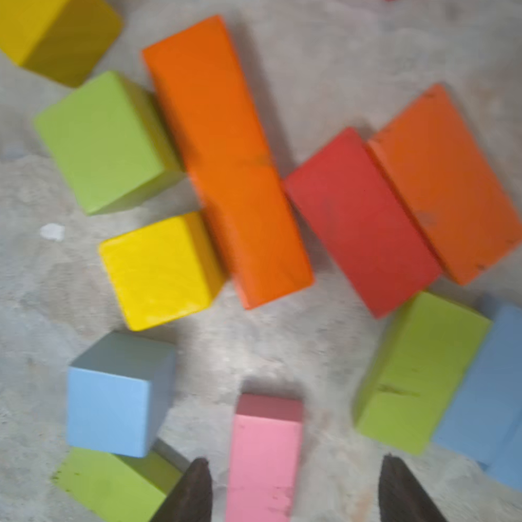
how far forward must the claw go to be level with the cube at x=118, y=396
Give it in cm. 3.1cm.
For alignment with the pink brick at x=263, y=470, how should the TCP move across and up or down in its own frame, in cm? Left by 1.5cm, then down by 5.0cm.
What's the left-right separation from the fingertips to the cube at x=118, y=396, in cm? Left by 6.4cm.
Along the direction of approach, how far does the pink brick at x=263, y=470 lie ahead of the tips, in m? 0.036m.
